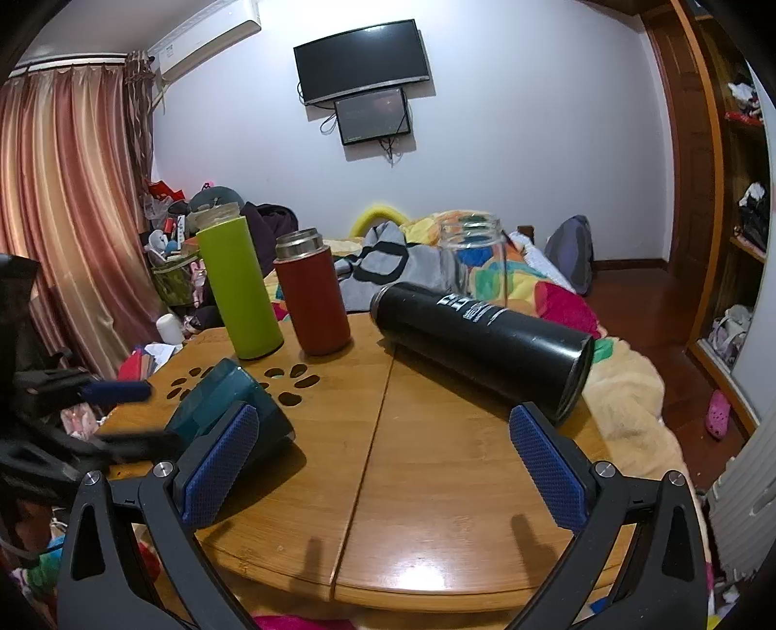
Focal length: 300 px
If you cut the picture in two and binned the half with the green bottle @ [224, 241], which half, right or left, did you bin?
Left
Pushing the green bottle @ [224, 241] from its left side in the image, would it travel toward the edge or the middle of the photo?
The middle
